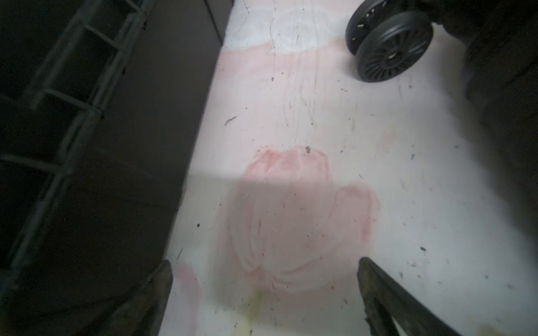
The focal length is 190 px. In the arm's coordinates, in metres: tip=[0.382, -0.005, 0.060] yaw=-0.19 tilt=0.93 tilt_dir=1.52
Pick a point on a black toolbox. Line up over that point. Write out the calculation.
Black toolbox: at (87, 146)
Spot straight below the gripper: (278, 268)
Gap right in the image ~ -0.074 m
Gap up in the image ~ 0.049 m
Image right, in the arm's axes = (cos(yaw), sin(yaw)) = (cos(-0.19), sin(-0.19)) = (0.982, -0.189)
Image up, in the arm's axes = (-sin(yaw), cos(yaw)) = (0.189, 0.982)
Move = gap right * image right + gap up * image up = -0.074 * (0.982, -0.189) + 0.049 * (0.189, 0.982) = (-0.063, 0.062) m
Target = tip + move = (0.382, -0.005) + (-0.063, 0.062) = (0.319, 0.057) m
Length of the move = sqrt((-0.063)**2 + 0.062**2) = 0.088 m
Lined up before moving (within 0.02 m)? 0.088 >= 0.02, so no
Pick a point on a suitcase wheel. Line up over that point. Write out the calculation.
Suitcase wheel: at (390, 46)
Spot straight below the gripper: (278, 268)
Gap right in the image ~ 0.097 m
Gap up in the image ~ 0.143 m
Image right, in the arm's axes = (cos(yaw), sin(yaw)) = (cos(-0.19), sin(-0.19)) = (0.982, -0.189)
Image up, in the arm's axes = (-sin(yaw), cos(yaw)) = (0.189, 0.982)
Move = gap right * image right + gap up * image up = 0.097 * (0.982, -0.189) + 0.143 * (0.189, 0.982) = (0.122, 0.122) m
Target = tip + move = (0.382, -0.005) + (0.122, 0.122) = (0.504, 0.117) m
Length of the move = sqrt(0.122**2 + 0.122**2) = 0.173 m
Lined up before moving (within 0.02 m)? 0.173 >= 0.02, so no
